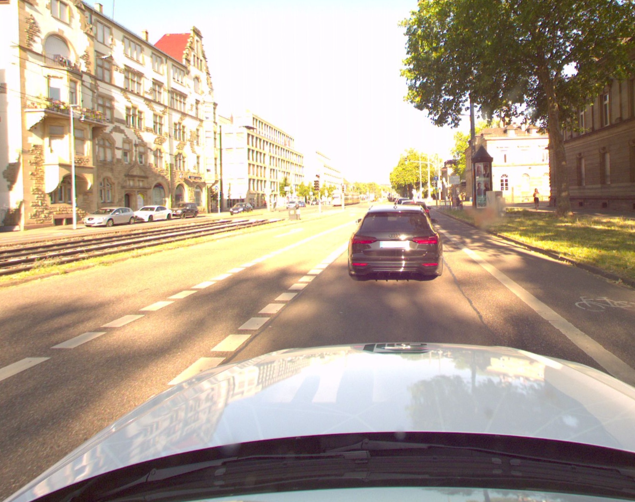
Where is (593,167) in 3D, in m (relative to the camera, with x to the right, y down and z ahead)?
(19.48, -5.66, 23.73)

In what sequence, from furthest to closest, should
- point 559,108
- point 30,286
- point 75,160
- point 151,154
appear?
point 151,154, point 75,160, point 559,108, point 30,286

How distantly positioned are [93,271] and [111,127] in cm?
3439

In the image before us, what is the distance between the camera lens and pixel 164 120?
46.6m

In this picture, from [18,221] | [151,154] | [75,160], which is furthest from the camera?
[151,154]

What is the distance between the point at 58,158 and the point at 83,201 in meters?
4.48

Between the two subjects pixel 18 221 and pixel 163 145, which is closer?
pixel 18 221

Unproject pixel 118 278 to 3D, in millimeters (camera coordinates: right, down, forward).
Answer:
(-3758, 436, 8700)

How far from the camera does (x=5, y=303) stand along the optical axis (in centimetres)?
707

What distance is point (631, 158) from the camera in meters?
19.4

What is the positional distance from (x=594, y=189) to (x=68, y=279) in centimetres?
2888

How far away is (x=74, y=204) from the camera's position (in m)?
31.3

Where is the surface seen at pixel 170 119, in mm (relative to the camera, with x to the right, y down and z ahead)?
(-16519, -15393, 47819)

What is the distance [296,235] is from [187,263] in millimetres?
6978

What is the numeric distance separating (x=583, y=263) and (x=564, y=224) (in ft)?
28.0

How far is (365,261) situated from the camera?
23.2 feet

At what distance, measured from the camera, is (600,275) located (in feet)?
22.0

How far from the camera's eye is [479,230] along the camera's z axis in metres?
17.5

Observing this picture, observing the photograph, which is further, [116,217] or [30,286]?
[116,217]

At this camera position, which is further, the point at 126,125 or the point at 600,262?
the point at 126,125

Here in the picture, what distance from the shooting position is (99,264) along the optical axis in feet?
33.8

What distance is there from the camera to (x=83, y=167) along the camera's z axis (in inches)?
1358

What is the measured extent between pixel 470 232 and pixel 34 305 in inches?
575
